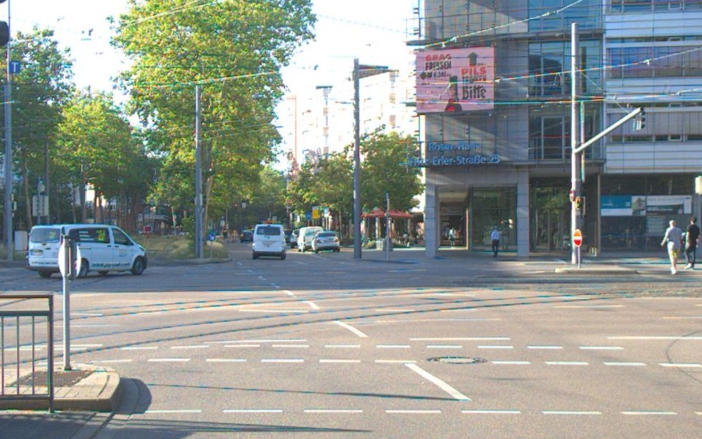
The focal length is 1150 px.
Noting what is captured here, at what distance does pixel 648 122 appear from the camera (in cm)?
6075

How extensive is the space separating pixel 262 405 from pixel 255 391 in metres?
0.84

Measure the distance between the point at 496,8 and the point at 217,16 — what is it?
58.6 ft

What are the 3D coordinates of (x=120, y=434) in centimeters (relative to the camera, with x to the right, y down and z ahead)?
(-178, 158, 883)

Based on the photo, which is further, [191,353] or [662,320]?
[662,320]

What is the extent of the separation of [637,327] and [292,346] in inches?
241

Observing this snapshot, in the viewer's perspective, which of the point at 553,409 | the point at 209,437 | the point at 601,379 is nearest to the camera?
the point at 209,437

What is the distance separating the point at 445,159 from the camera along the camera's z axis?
208 ft

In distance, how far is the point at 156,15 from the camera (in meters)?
66.0

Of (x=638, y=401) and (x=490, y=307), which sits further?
(x=490, y=307)

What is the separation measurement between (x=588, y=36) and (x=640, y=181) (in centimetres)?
799

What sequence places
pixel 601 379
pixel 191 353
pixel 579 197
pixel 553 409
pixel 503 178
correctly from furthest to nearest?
pixel 503 178 > pixel 579 197 > pixel 191 353 > pixel 601 379 > pixel 553 409

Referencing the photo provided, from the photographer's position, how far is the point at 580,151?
5862 centimetres

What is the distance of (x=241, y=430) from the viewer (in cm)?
909

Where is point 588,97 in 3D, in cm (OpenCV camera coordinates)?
(1258, -614, 6157)

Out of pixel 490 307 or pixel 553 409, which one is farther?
pixel 490 307

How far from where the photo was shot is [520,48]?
6334 cm

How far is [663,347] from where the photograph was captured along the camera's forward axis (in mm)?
15901

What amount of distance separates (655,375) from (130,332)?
29.3 ft

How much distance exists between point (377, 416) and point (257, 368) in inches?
143

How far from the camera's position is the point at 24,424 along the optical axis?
921 cm

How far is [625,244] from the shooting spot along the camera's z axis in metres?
63.1

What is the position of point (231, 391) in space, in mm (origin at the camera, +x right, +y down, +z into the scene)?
(-1167, 1601, 11251)
